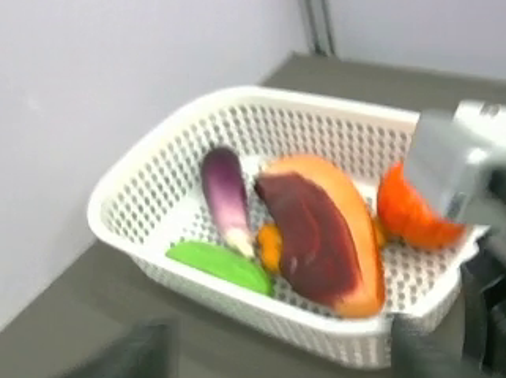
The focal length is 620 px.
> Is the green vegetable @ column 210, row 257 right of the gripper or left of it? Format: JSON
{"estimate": "left"}
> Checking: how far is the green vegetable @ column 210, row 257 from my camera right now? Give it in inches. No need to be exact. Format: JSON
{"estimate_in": 21}
